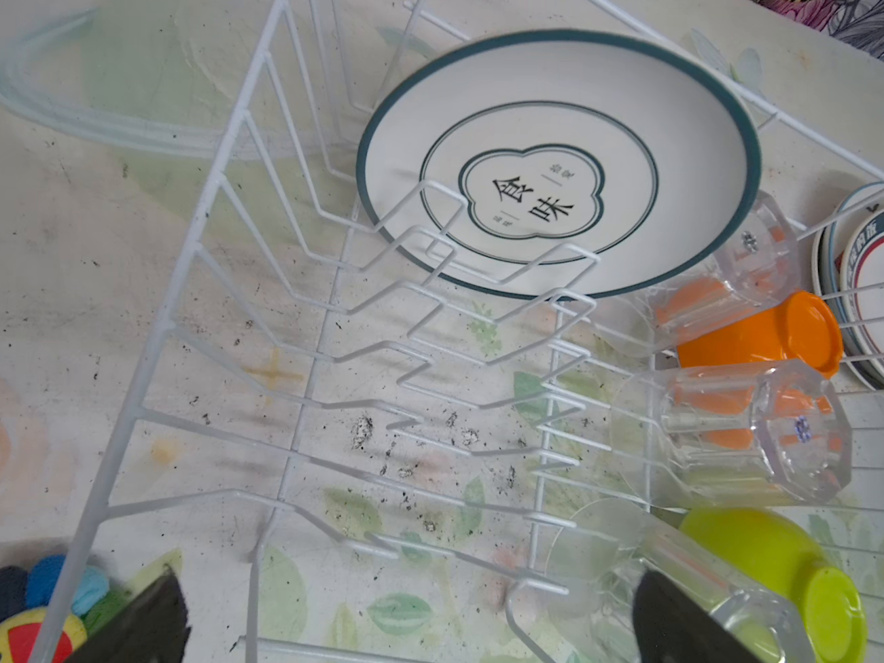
Input: The gripper must shift which way to line up with the plate at (594, 143), left or right?
Output: Right
Input: In the wrist-mounted camera's picture, how far above or below the tool's aim does the plate at (594, 143) appear?
Output: 0.071 meters up
Input: Estimate how much forward motion is left before the fingertips draw level with the plate at (594, 143).
Output: 0.149 meters
